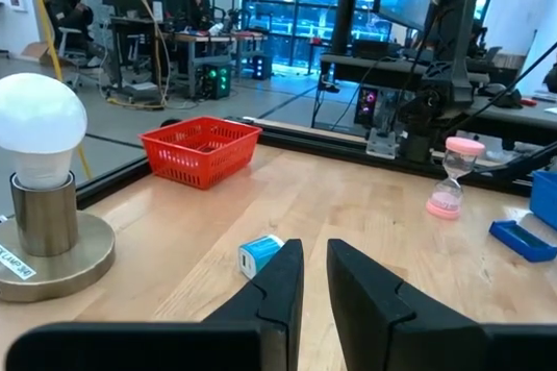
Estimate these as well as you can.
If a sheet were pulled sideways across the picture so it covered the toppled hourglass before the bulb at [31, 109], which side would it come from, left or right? right
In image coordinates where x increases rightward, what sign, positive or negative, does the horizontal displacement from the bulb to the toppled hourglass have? positive
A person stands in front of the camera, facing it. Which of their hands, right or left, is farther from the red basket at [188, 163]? left
